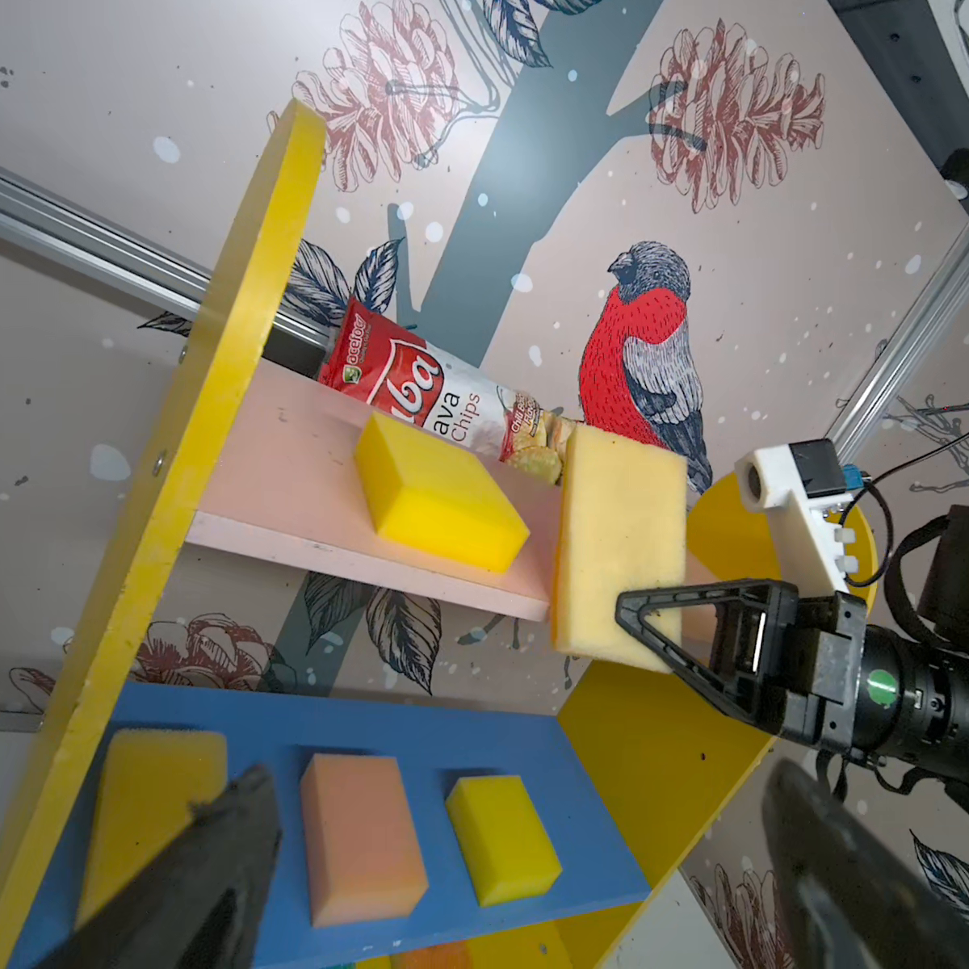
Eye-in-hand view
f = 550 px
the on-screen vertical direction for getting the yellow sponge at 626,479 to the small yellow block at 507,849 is down
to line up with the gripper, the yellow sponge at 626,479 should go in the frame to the left.
